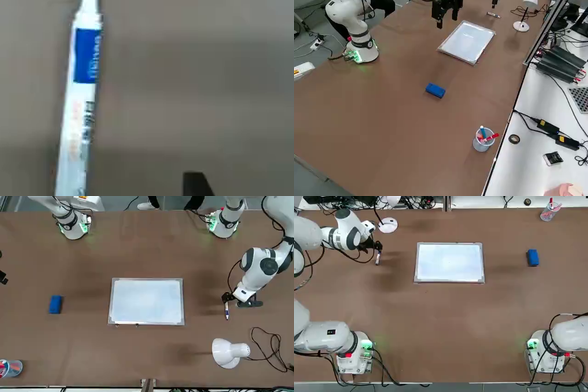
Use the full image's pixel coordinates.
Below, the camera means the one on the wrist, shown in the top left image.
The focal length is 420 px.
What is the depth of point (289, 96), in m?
0.227
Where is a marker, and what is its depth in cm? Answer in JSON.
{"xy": [79, 107], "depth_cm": 21.9}
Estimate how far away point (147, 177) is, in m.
0.229
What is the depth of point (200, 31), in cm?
22.5
